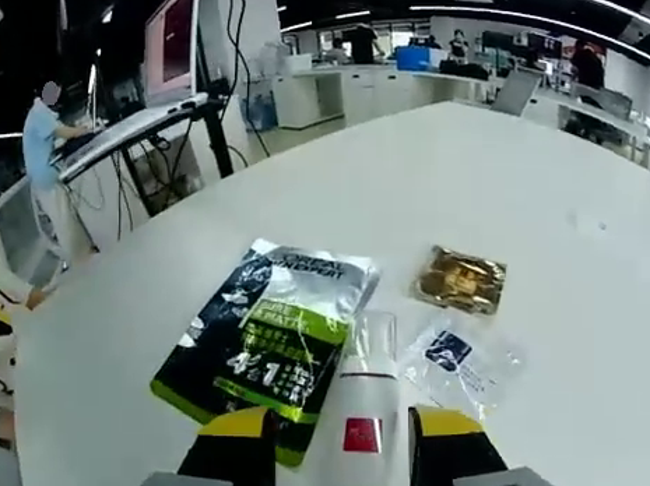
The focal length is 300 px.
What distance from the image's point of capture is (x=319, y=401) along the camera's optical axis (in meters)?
0.14

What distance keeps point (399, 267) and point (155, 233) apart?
29.5cm

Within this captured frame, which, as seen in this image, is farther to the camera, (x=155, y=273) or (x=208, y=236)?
(x=208, y=236)

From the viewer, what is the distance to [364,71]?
238.2 centimetres

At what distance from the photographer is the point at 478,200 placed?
29.5 centimetres

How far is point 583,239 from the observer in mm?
221

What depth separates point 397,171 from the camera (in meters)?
0.38

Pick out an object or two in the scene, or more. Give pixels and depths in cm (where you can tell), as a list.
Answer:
- small gold-brown packet [459, 280]: 20.0 cm
- small clear packet [453, 358]
- white bottle [355, 450]: 9.5 cm

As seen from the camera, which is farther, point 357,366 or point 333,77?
point 333,77

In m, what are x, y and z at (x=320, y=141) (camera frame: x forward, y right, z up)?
(0.527, -0.009, 0.189)

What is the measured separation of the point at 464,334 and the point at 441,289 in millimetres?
41

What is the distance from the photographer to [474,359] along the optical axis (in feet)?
0.48

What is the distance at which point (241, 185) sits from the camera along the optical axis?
0.40 meters

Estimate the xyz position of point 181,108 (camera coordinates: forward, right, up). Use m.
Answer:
(0.391, -0.225, 0.217)

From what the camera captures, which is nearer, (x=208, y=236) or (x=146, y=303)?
(x=146, y=303)

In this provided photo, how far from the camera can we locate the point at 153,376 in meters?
0.17

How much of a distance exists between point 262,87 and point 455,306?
4038 millimetres

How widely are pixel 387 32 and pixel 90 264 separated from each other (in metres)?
5.56
